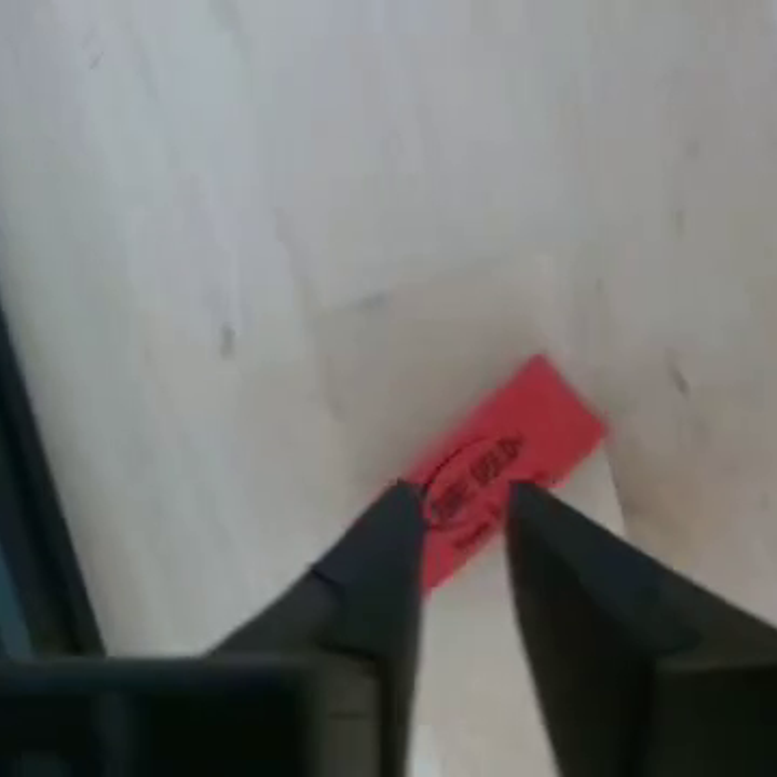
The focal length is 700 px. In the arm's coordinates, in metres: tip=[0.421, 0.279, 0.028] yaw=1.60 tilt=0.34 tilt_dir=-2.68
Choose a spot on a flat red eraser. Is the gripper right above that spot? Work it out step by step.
Flat red eraser: pixel (495, 467)
Where the gripper would land: (472, 497)
Offset right in the image ≈ 0.004 m
Offset up in the image ≈ 0.006 m
Image right, in the arm's axes = (cos(yaw), sin(yaw)) = (cos(1.60), sin(1.60)) = (-0.029, 1.000)
Image up, in the arm's axes = (-sin(yaw), cos(yaw)) = (-1.000, -0.029)
Move = offset right × image right + offset up × image up = 0.004 × (-0.029, 1.000) + 0.006 × (-1.000, -0.029) = (-0.006, 0.004) m
Goal = tip + move = (0.421, 0.279) + (-0.006, 0.004) = (0.415, 0.283) m
Length of the move = √((-0.006)² + 0.004²) = 0.007 m
Lined up (within 0.02 m)? 0.007 < 0.02, so yes
